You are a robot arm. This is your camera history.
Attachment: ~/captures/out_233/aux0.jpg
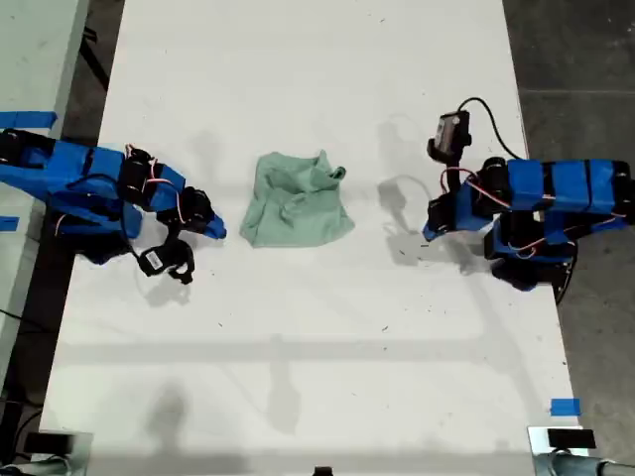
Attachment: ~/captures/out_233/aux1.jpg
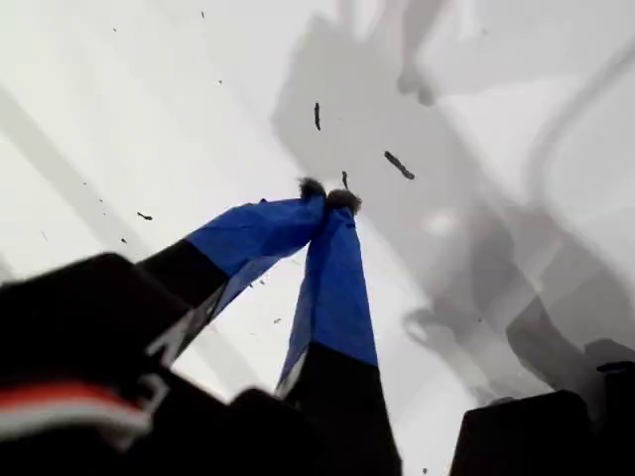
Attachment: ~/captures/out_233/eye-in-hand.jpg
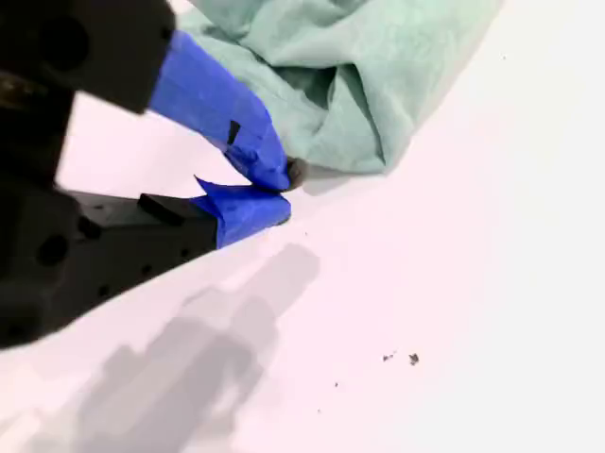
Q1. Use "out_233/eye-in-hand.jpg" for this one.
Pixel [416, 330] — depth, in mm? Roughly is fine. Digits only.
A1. 139

